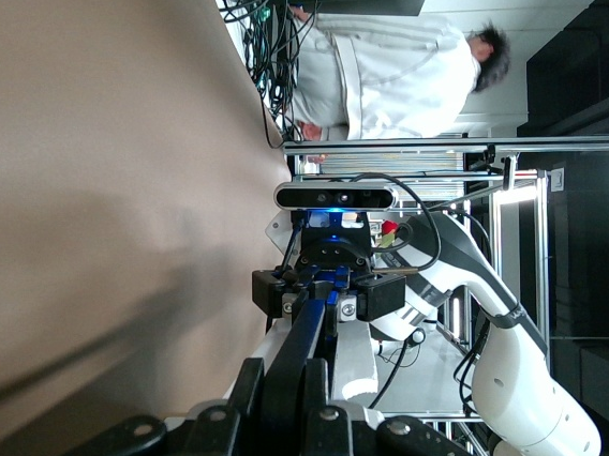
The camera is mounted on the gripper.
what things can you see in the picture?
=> a white robot arm, a silver camera bar on a black gripper, a metal frame, a tangle of dark cables and a person in white.
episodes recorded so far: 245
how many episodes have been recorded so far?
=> 245 episodes
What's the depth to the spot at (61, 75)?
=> Around 27.4 cm.
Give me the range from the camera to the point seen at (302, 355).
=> Around 15.4 cm.
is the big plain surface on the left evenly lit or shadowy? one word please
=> shadowy
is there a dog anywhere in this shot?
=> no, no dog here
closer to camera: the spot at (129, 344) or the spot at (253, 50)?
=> The spot at (129, 344).
